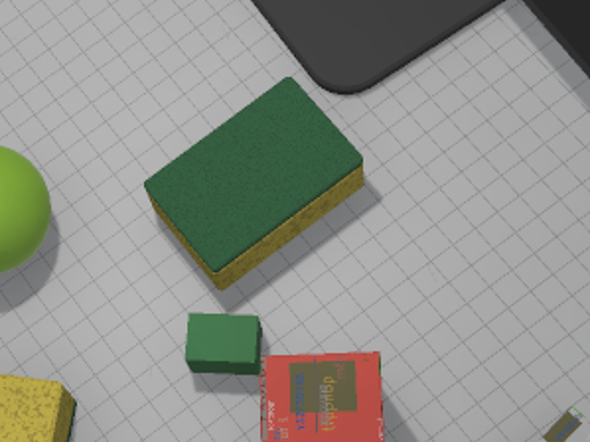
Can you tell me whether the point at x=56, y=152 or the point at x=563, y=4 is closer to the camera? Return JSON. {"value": "point at x=563, y=4"}
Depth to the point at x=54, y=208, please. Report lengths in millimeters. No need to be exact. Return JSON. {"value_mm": 869}
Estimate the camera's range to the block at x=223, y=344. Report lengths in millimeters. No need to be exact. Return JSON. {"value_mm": 802}
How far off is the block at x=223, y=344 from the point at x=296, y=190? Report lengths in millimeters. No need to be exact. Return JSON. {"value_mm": 96}
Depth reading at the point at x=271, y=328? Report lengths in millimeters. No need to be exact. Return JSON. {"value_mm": 832}
